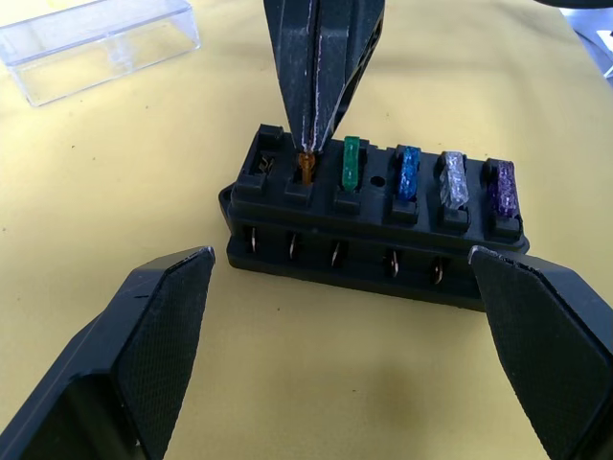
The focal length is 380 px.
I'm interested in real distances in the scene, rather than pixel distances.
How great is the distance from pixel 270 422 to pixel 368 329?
4.0 centimetres

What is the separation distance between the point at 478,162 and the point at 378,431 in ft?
0.30

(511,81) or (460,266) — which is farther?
(511,81)

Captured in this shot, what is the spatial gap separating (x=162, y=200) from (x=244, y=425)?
3.51 inches

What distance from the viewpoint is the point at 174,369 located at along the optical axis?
2.96 inches

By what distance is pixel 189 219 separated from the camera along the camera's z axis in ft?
0.48

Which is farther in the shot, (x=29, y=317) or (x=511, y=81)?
(x=511, y=81)

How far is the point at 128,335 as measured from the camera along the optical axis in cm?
6.0

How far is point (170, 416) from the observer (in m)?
0.07

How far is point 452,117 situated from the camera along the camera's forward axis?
0.18 meters

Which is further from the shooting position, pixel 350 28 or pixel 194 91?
pixel 194 91

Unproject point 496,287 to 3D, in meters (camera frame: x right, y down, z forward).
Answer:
(0.045, 0.014, 0.088)

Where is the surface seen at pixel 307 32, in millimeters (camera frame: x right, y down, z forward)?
(1, -54, 103)

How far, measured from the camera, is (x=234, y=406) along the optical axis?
0.11 metres

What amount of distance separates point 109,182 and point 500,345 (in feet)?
0.49

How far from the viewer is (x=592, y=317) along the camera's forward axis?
63 mm

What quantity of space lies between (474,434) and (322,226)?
72 mm

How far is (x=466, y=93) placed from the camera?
0.640ft

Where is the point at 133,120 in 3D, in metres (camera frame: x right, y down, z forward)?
(-0.080, -0.052, 0.178)

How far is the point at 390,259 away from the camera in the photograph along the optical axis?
4.84 inches

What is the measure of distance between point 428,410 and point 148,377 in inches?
3.08
